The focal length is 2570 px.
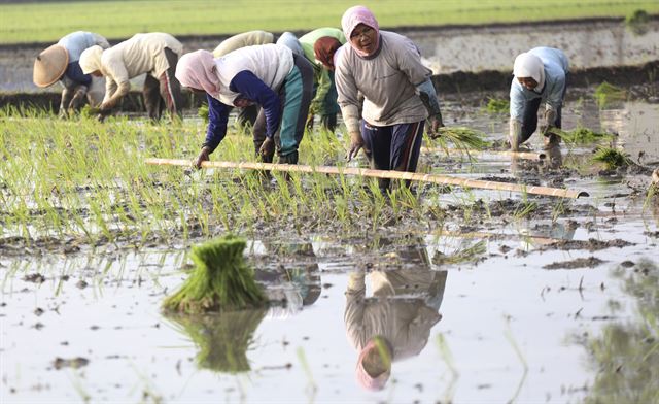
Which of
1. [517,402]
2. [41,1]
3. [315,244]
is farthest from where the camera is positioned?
[41,1]

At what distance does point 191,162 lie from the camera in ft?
55.3

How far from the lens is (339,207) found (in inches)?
545

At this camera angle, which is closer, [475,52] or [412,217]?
[412,217]

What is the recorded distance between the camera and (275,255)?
40.7 feet

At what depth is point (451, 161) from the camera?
19203 millimetres

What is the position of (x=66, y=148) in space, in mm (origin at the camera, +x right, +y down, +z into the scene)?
(-2099, -423, 20484)

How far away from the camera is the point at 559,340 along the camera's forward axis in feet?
29.6

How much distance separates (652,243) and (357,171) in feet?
10.3

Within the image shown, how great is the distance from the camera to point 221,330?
972 centimetres

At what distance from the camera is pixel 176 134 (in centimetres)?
2117

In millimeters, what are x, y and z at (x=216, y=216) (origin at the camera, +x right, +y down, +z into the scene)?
(-632, 84, 14398)

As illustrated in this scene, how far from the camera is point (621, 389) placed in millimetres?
7875

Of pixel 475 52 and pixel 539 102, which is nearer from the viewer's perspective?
pixel 539 102

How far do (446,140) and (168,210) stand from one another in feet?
18.8

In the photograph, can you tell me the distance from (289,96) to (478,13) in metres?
37.2

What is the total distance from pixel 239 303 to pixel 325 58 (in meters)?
8.87

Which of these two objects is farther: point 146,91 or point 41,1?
point 41,1

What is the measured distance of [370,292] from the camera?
1070cm

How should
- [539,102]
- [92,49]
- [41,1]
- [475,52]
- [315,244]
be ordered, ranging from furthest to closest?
[41,1] → [475,52] → [92,49] → [539,102] → [315,244]

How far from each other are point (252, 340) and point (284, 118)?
7311 mm

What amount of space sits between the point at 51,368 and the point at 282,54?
7597 millimetres

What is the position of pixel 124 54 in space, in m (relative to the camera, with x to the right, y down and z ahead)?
(-1.86, -1.34, 23.28)
